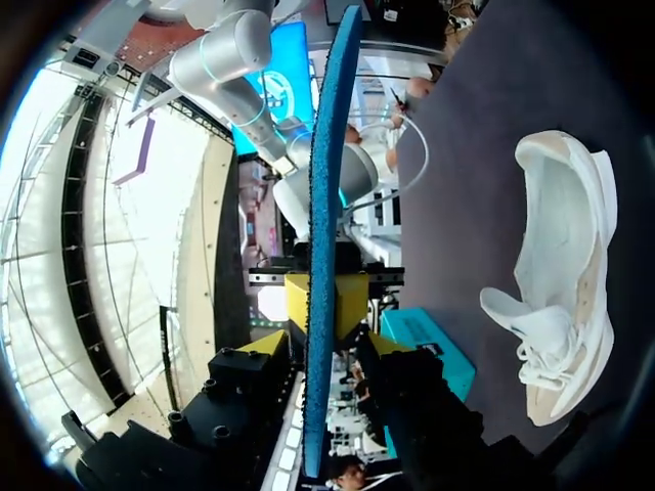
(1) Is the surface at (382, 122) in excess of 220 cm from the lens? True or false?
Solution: False
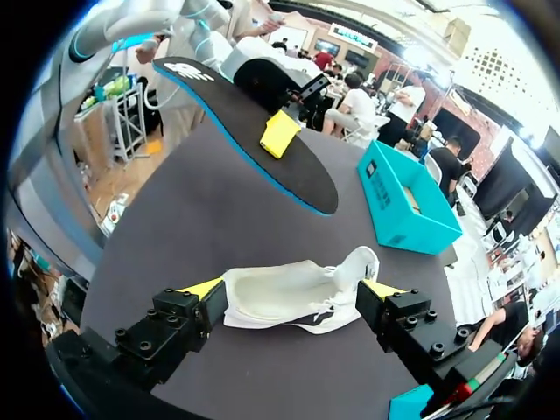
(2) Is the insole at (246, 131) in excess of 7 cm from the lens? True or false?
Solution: True
